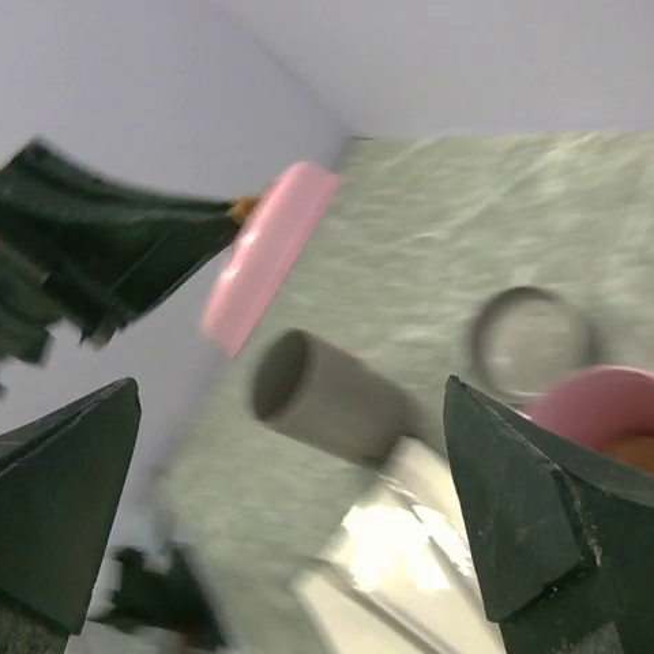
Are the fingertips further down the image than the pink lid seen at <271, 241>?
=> Yes
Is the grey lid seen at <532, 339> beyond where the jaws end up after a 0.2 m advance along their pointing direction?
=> Yes
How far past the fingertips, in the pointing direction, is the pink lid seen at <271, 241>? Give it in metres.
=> 0.098 m
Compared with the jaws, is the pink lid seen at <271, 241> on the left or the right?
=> Left
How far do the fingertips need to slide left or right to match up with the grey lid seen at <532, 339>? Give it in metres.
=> Right: 0.225 m
